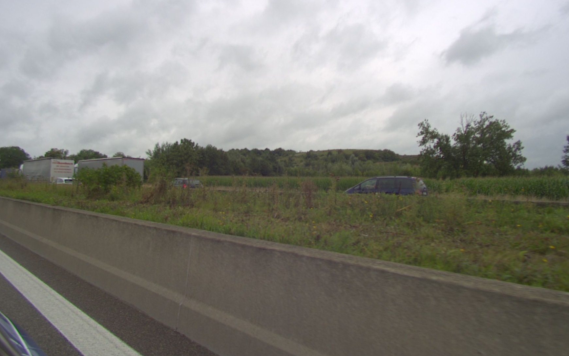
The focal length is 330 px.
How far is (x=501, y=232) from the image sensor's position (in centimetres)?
342

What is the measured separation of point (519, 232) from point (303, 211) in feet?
8.56

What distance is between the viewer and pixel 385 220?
14.4ft

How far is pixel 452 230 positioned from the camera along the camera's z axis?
11.5 feet

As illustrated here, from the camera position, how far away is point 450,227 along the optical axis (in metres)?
3.54

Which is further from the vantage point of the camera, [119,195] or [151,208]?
[119,195]

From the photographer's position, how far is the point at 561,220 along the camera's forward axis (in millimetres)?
3738

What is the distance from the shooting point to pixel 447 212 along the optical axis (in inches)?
162

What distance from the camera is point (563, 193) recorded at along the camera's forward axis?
27396 mm

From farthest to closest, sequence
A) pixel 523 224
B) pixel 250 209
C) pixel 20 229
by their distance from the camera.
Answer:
pixel 20 229
pixel 250 209
pixel 523 224

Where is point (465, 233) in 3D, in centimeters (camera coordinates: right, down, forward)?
(186, 55, 341)

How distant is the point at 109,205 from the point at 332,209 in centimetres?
503

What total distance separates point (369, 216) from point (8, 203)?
9511 millimetres

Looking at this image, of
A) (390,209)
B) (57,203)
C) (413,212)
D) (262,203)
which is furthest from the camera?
(57,203)

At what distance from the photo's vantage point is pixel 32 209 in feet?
23.2

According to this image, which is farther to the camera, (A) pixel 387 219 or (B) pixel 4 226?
(B) pixel 4 226

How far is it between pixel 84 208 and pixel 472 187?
6.48 m

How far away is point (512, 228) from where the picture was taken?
3.76m

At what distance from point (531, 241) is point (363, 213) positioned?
2.13 metres

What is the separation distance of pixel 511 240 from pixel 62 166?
150 ft

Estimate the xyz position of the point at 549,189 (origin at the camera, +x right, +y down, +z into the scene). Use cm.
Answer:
(2220, 91, 2792)

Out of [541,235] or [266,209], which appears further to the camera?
[266,209]

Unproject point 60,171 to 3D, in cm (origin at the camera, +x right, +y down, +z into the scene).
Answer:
(-2673, -77, 3841)
